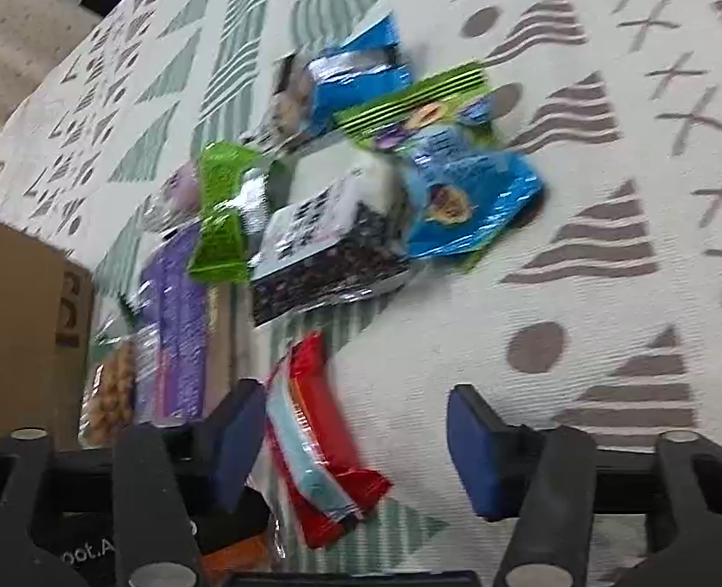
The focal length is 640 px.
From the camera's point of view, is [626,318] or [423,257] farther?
[423,257]

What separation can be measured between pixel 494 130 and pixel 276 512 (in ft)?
0.460

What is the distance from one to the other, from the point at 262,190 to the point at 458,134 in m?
0.080

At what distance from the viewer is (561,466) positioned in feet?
0.278

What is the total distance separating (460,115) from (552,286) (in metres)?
0.059

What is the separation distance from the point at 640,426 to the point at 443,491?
56mm

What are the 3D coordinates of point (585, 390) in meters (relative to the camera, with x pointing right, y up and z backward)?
(0.055, -0.024, -0.150)

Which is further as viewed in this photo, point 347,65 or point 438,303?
point 347,65

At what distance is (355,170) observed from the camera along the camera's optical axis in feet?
0.661

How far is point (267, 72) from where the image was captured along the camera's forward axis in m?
0.322

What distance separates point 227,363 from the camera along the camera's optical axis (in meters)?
0.226

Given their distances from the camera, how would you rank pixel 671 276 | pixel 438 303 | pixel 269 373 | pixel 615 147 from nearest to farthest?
1. pixel 671 276
2. pixel 615 147
3. pixel 438 303
4. pixel 269 373

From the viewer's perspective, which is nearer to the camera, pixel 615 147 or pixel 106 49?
pixel 615 147

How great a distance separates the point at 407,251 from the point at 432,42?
0.348 feet

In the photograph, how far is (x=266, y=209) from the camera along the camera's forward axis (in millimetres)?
230

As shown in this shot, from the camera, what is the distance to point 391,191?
197mm

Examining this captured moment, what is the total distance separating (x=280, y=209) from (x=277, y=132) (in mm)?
54

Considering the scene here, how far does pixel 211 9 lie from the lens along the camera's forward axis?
43.0cm

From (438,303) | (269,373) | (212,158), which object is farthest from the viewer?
(212,158)

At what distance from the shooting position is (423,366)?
0.609ft

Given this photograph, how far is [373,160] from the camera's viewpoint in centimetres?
20.4

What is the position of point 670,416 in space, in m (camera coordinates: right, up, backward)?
(0.071, -0.029, -0.133)

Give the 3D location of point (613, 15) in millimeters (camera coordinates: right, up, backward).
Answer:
(85, 91, -187)
